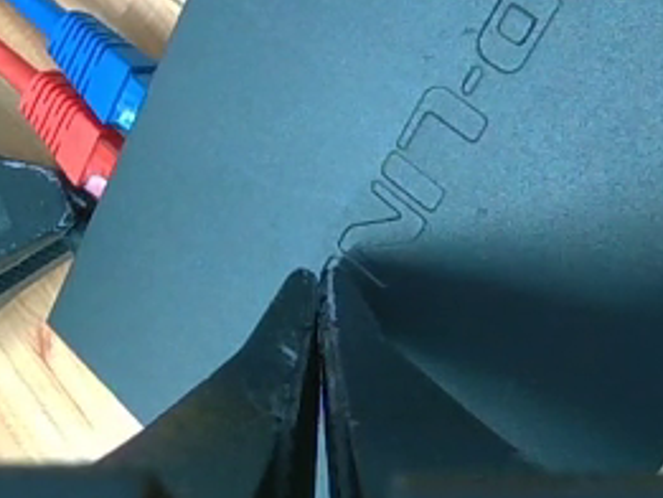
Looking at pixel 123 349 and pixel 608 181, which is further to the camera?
pixel 123 349

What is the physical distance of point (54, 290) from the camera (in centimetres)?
22.8

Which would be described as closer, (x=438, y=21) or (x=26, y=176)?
(x=438, y=21)

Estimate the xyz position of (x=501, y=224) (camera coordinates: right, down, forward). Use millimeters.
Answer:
(23, -3, 135)

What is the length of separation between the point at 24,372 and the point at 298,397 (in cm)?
15.8

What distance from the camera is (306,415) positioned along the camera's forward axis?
0.091 meters

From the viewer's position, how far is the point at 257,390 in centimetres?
9.7

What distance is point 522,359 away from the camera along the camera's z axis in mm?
137

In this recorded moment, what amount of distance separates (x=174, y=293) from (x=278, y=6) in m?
0.053

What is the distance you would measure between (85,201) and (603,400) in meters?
0.105

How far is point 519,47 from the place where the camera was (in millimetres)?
128

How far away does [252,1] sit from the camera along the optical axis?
0.150 meters

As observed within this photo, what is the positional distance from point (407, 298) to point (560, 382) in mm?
25

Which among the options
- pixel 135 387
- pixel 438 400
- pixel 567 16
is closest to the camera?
pixel 438 400

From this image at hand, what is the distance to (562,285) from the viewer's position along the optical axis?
13.1cm

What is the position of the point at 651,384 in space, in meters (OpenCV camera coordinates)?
(0.041, 0.017, 0.128)

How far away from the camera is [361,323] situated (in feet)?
0.389

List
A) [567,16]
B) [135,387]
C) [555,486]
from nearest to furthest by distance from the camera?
[555,486] → [567,16] → [135,387]

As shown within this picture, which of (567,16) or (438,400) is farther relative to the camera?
(567,16)

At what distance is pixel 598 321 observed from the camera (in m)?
0.130

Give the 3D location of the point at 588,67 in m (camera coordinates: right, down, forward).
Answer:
(0.033, -0.023, 0.124)

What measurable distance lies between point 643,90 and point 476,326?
0.132 ft

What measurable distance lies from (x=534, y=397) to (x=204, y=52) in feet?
0.242
